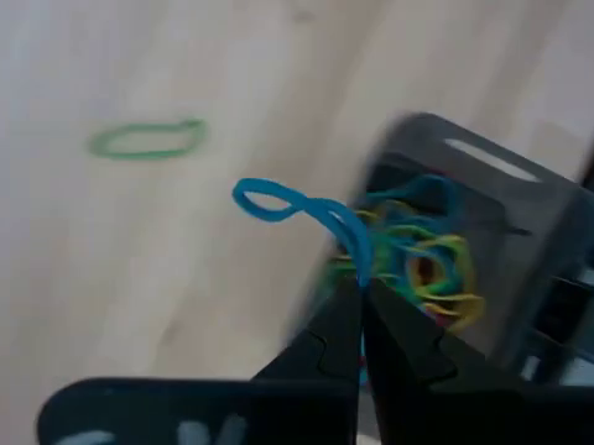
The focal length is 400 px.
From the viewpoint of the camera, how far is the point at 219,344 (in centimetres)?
30.0

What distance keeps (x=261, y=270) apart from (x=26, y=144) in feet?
0.627

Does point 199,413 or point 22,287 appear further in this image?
point 22,287

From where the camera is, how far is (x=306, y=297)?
299 mm

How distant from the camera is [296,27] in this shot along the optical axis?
11.33 inches

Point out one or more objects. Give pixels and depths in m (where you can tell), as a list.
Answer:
- bin (493, 235): 0.298 m
- blue rubber band (308, 208)

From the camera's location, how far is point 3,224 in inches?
11.59

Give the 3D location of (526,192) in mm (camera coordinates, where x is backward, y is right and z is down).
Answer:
(-296, 174, -23)

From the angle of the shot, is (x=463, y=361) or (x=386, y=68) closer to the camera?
(x=463, y=361)

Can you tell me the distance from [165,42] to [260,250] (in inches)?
6.43

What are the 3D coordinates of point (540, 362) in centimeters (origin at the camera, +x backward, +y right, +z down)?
(-27.7, 17.4, 10.0)

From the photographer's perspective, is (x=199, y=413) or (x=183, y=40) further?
(x=183, y=40)

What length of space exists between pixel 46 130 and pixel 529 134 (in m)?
0.353

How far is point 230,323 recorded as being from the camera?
29.9 centimetres

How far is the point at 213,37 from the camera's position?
0.945 ft

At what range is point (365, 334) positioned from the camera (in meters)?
0.086

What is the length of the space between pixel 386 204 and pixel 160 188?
0.536 feet

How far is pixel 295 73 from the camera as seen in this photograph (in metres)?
0.290
